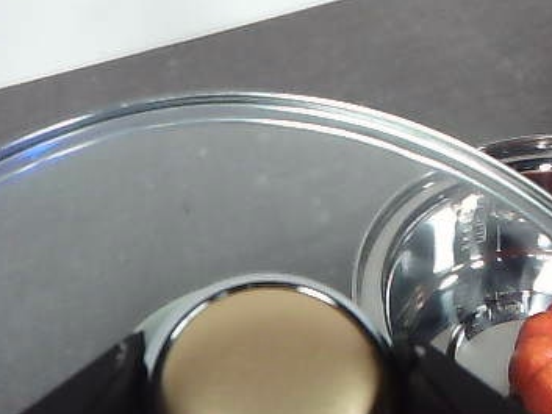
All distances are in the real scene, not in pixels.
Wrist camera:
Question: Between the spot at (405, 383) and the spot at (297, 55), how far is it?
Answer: About 72.7 cm

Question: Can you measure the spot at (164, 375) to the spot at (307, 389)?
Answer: About 2.2 cm

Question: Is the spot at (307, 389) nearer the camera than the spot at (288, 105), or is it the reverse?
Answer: The spot at (307, 389)

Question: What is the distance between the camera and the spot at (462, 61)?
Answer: About 75.3 cm

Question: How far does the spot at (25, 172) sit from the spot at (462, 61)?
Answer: About 63.2 cm

